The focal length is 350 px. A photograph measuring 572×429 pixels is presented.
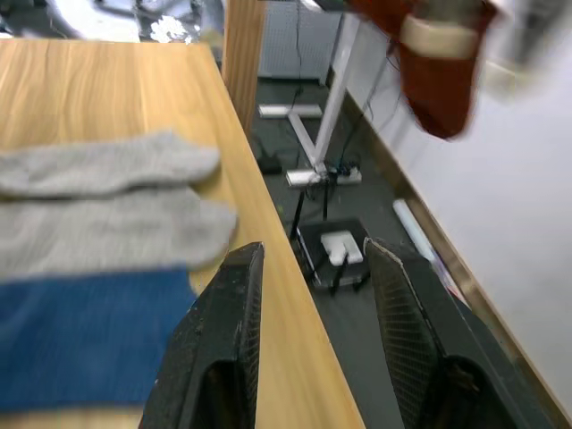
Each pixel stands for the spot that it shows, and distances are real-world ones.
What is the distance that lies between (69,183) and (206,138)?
0.136 m

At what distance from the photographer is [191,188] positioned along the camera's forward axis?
30.6cm

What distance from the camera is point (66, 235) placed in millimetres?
246

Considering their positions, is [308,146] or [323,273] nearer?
[323,273]

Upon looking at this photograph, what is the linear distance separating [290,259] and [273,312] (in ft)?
0.155

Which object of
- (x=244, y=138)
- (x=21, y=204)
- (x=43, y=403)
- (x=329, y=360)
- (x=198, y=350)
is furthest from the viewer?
(x=244, y=138)

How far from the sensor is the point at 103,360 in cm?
19.6

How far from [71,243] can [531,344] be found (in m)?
1.015

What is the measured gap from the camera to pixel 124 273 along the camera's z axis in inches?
9.34

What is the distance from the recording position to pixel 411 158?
4.013 ft

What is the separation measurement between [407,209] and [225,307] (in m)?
1.259

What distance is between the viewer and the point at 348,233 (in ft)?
3.645

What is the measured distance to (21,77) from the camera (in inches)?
15.00

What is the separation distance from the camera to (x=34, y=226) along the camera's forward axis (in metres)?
0.242

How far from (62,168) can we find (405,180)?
116.1cm

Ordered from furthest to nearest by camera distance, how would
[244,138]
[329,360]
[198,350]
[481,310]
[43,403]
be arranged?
[481,310] > [244,138] > [329,360] > [43,403] > [198,350]

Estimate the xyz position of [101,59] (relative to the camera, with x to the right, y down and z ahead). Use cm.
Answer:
(-23.4, -19.4, 43.4)

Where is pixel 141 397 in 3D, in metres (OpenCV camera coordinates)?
(-0.079, 0.100, 0.187)

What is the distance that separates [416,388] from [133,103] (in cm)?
40.4

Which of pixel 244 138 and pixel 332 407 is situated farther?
pixel 244 138

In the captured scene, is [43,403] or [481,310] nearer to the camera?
[43,403]

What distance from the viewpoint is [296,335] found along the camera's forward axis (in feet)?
0.766

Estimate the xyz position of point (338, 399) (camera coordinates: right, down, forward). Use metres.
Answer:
(0.031, 0.114, 0.211)
